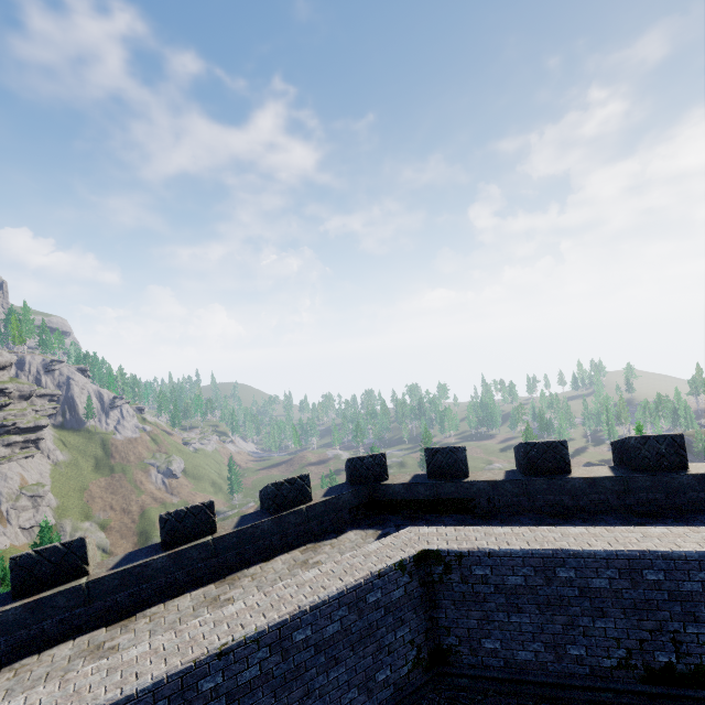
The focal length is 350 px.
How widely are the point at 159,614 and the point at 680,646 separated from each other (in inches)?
420

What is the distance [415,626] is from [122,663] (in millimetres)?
5326

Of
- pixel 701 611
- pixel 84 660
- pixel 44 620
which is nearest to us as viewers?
pixel 701 611

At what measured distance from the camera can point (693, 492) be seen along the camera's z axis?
9750mm

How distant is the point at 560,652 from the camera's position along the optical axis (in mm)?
6992

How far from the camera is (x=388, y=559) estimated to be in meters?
7.41

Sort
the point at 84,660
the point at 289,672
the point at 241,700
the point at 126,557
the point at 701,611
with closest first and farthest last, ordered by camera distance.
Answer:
the point at 241,700 → the point at 289,672 → the point at 701,611 → the point at 84,660 → the point at 126,557

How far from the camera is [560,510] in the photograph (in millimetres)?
10578

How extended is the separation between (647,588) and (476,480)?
4.84 metres

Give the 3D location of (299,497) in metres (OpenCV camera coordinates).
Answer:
(-1.65, 4.47, 10.88)

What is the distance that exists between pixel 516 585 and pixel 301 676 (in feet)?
14.6

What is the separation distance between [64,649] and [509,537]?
9678 millimetres

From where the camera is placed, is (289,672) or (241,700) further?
(289,672)

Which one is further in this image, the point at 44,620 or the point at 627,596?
the point at 44,620

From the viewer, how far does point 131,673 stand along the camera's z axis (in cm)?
523

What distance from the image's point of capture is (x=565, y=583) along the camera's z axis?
697 cm

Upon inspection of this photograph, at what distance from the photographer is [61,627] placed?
7.65 metres

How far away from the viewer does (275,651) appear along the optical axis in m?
5.95

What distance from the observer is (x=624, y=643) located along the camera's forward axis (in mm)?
6723

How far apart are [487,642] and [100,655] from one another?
309 inches

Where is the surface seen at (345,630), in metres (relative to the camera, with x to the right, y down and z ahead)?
(-0.13, 5.21, 6.60)

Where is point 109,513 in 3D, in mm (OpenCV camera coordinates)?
(-53015, 35223, 76938)
